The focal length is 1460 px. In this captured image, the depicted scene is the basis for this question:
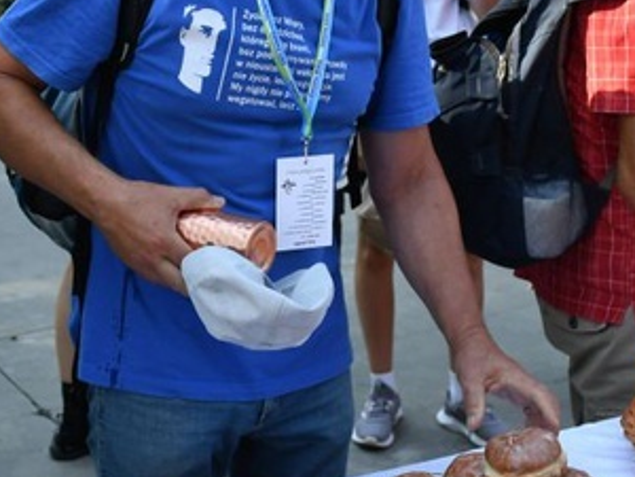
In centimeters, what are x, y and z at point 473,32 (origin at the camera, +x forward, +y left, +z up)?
(319, -34, 45)

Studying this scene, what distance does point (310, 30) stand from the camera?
2.38m

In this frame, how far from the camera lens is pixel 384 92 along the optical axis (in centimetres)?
262

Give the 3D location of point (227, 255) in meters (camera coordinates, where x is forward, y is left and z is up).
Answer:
(1.99, 0.12, -0.02)

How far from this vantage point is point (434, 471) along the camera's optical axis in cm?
241

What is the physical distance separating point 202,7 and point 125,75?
6.7 inches

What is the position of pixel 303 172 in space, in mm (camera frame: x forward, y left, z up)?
(2381, 23, 107)

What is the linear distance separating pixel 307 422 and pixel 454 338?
294mm

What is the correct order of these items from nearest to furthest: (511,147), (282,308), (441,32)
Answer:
(282,308), (511,147), (441,32)

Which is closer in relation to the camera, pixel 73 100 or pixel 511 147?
pixel 73 100

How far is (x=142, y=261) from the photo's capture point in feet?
7.20

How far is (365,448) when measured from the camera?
4836mm

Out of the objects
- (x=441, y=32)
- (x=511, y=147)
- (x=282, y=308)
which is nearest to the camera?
(x=282, y=308)

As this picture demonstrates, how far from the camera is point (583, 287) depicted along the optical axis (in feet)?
10.1

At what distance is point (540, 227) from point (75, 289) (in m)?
0.98

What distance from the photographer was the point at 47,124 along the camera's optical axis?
2.31 metres

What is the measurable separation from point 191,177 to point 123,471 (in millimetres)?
526

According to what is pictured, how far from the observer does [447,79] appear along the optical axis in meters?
3.16

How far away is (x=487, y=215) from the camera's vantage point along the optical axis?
3055 mm

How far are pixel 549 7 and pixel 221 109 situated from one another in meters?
0.90

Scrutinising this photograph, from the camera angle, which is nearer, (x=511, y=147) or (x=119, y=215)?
(x=119, y=215)

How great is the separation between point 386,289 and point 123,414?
2.51 metres

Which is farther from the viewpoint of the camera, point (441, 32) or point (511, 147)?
point (441, 32)
